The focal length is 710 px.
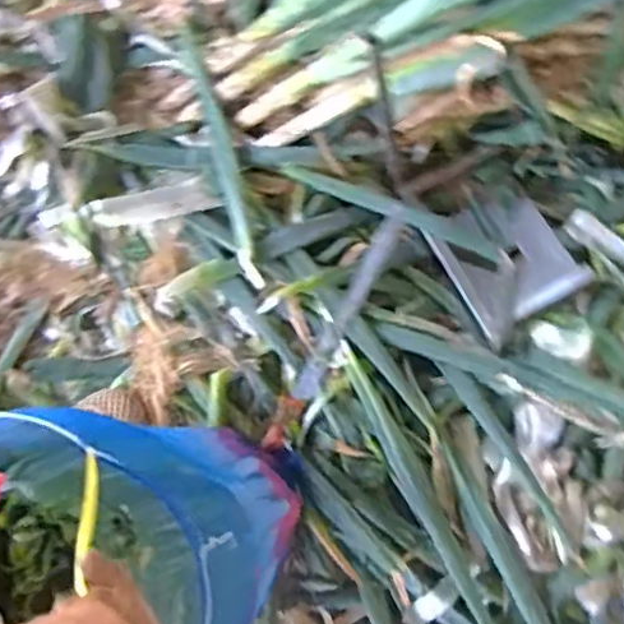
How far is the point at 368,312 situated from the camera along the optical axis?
43.40 inches

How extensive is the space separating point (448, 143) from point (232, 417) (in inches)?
22.83

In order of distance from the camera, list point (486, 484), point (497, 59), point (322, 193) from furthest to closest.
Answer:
point (322, 193) → point (486, 484) → point (497, 59)

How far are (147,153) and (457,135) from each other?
52.5 cm

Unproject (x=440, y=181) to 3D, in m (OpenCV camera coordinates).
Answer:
(0.223, -0.227, 1.210)

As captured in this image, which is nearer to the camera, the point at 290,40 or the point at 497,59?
the point at 497,59

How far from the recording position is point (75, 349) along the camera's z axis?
1160 mm

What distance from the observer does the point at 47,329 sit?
1.16 metres

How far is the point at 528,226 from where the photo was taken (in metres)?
1.19

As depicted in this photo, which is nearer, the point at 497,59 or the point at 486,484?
the point at 497,59

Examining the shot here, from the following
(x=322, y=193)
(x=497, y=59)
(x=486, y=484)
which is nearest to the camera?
(x=497, y=59)

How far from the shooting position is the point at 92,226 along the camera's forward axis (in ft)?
3.83

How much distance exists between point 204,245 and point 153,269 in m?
0.09

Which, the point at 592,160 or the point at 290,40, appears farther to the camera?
the point at 592,160

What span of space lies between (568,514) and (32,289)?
901mm

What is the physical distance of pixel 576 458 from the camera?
103.9 centimetres

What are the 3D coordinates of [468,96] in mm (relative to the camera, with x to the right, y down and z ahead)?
(232, -320, 1025)

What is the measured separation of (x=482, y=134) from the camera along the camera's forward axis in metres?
1.12

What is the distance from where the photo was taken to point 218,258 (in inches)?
44.65

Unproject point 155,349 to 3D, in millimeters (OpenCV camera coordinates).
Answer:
(-243, 54, 1125)

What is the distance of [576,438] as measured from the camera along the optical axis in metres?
1.06

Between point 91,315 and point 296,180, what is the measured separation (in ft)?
1.32

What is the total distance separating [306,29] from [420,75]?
8.41 inches
